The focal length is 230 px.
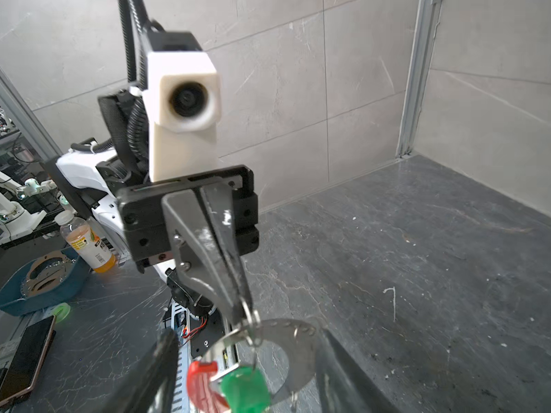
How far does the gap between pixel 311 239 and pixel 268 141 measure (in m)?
0.305

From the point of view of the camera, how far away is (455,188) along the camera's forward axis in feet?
2.237

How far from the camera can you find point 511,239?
54.4 cm

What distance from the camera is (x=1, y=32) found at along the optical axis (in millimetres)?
393

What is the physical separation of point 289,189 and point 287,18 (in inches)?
17.80

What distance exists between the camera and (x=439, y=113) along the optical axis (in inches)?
29.54

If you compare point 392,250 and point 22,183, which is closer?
point 392,250

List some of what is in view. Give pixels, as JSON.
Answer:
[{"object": "red segment", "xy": [202, 382]}, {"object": "keyring", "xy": [288, 332]}, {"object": "green-headed key", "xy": [245, 387]}]

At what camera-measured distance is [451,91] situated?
0.703m

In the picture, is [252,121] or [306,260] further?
[252,121]

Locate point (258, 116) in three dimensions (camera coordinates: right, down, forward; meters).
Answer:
(-0.055, -0.243, 0.665)

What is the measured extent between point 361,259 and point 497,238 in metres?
0.272

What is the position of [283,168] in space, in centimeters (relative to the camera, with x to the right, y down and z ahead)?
(2.1, -11.8, 77.9)

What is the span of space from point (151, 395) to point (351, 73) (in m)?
0.799

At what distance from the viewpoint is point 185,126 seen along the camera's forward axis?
12.7cm

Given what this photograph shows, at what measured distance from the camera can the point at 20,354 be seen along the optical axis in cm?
45.7

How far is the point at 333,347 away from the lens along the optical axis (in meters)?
0.081
